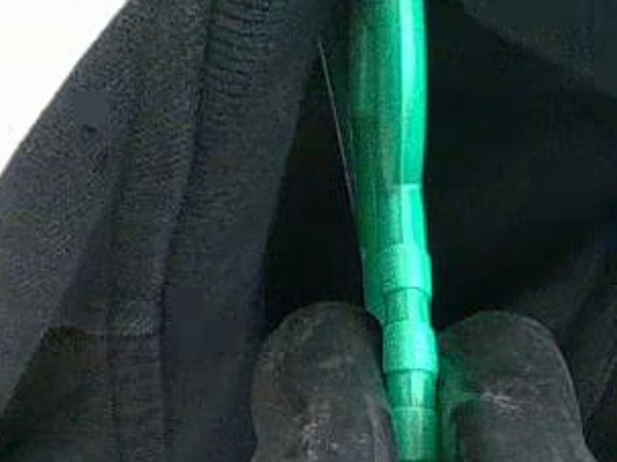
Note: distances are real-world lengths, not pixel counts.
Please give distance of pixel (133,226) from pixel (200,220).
0.3 in.
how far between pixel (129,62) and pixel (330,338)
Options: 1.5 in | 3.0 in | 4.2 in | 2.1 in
1.5 in
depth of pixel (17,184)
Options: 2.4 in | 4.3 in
4.3 in
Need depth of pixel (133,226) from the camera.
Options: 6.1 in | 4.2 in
4.2 in
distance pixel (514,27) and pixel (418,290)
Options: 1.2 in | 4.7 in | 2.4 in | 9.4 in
1.2 in
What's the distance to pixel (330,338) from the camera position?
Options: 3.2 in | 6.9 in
3.2 in
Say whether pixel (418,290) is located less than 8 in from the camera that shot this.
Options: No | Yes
Yes
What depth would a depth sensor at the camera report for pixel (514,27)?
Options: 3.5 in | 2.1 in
3.5 in
